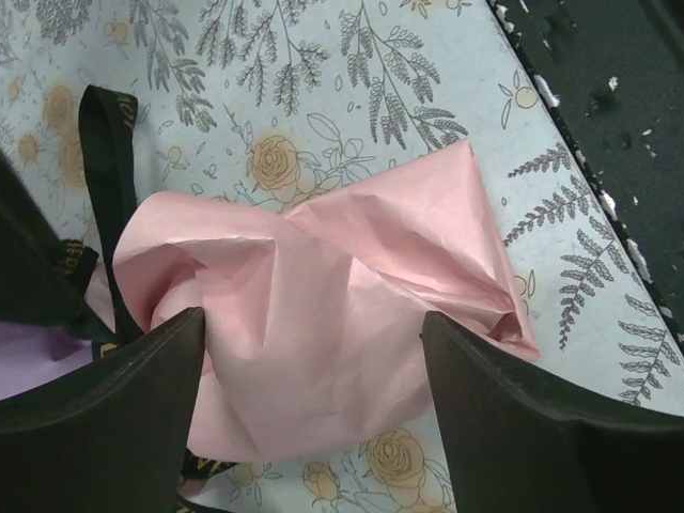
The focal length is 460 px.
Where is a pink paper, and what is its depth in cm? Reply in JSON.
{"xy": [316, 282], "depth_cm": 13.4}
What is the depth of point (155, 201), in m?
0.133
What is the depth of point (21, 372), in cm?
19.0
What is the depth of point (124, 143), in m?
0.239
